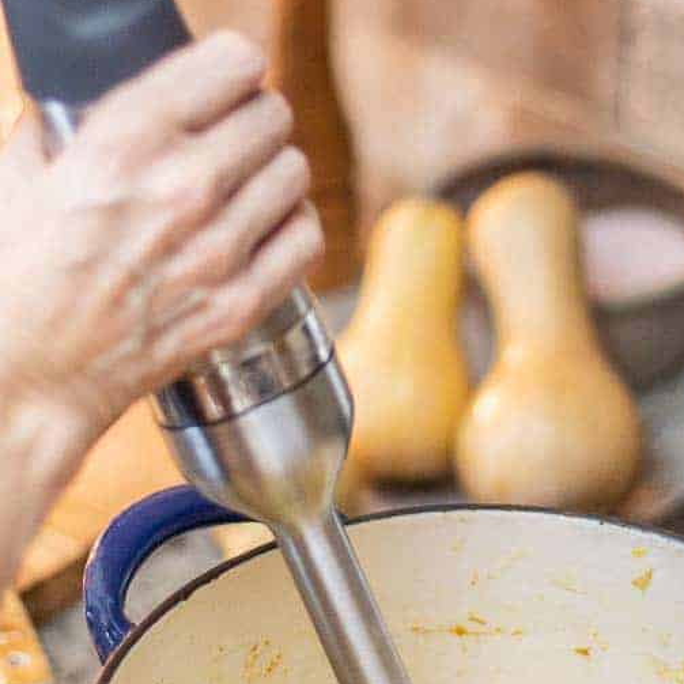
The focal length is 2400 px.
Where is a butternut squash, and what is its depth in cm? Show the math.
Position in the image: (543, 363)
Edges: (518, 176), (559, 505)
Apparent span = sqrt((559 - 518)^2 + (505 - 176)^2) = 332 px
Actual span: about 15.9 cm
Distance = focal length * actual span / apparent span = 2400 * 15.9 / 332 = 114.9 cm
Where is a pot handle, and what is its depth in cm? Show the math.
Position in the image: (135, 552)
Edges: (86, 620), (191, 487)
Apparent span = sqrt((191 - 86)^2 + (620 - 487)^2) = 169 px
Actual span: about 6.2 cm
Distance = focal length * actual span / apparent span = 2400 * 6.2 / 169 = 88.0 cm
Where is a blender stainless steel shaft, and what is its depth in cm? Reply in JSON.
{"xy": [287, 482], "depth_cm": 76.5}
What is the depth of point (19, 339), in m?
0.732
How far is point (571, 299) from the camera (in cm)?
117.6
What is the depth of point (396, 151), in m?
1.574
